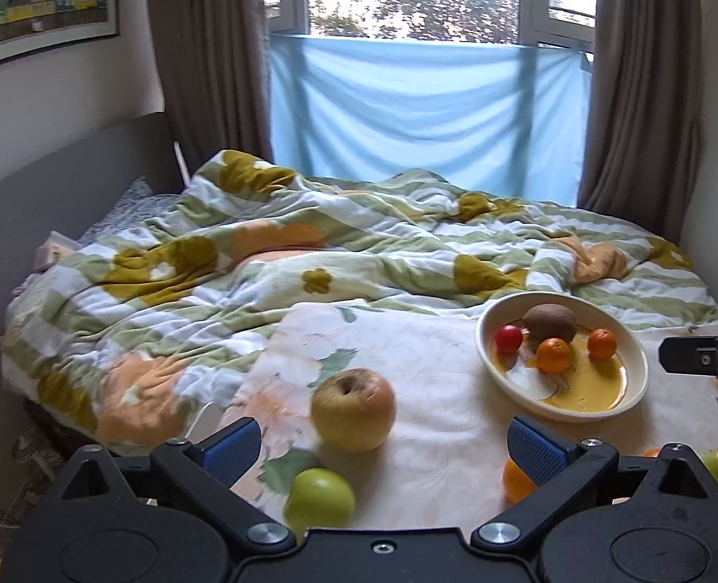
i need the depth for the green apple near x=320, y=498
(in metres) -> 0.230
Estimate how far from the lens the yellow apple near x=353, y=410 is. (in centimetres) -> 27.9
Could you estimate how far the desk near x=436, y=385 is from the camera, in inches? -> 14.4
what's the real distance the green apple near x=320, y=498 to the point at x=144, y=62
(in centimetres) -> 174.1
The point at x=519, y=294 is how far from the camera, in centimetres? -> 43.1
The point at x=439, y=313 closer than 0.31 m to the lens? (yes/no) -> no
